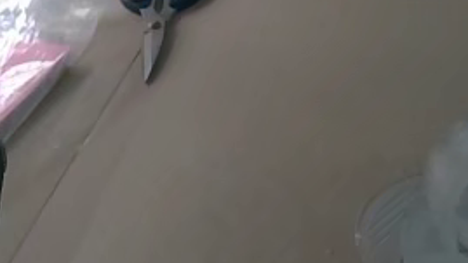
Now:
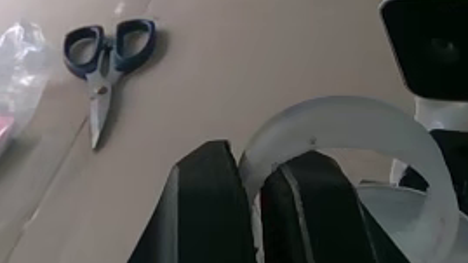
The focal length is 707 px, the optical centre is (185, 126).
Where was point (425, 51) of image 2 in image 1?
moved
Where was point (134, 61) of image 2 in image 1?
out of view
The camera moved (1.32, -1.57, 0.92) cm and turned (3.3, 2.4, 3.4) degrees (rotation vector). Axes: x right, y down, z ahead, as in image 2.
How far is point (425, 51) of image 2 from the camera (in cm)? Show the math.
Match in image 1: it moved, so can't triangulate
Depth ≈ 16.1 cm
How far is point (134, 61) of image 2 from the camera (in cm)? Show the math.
Match in image 1: out of view, so can't triangulate
Depth ≈ 52.6 cm
